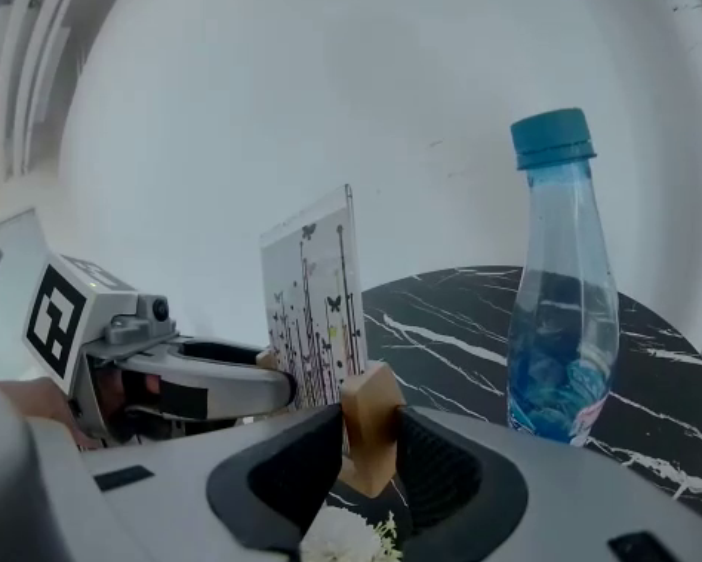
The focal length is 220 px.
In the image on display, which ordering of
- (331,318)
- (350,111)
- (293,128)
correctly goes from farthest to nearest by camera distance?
1. (293,128)
2. (350,111)
3. (331,318)

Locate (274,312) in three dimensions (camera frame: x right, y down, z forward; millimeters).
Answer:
(-49, 19, 139)

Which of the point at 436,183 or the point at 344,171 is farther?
the point at 344,171

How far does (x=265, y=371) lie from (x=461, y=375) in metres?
0.22

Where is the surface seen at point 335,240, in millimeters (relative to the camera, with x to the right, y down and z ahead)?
(-7, -17, 94)

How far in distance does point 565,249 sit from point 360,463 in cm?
13.7

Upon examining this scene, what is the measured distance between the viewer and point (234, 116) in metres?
0.53

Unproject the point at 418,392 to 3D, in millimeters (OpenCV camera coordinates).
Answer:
(80, 133, 241)

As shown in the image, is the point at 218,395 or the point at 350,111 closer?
the point at 218,395

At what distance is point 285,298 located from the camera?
0.13 m

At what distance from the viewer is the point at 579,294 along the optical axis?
0.06 meters

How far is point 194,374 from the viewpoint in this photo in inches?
4.05

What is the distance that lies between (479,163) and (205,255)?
36.25 inches

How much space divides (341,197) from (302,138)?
54.3 centimetres

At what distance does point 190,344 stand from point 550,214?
9.41 inches

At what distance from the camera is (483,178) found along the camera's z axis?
0.42m

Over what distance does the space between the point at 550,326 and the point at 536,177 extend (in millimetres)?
66

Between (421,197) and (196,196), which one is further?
(196,196)

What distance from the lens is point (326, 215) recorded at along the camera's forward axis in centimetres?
10.3

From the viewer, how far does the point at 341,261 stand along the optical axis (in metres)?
0.09

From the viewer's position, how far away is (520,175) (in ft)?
1.27

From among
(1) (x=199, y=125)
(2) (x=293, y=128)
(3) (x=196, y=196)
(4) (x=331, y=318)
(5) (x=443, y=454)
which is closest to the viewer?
(5) (x=443, y=454)

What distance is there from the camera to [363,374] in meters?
0.10
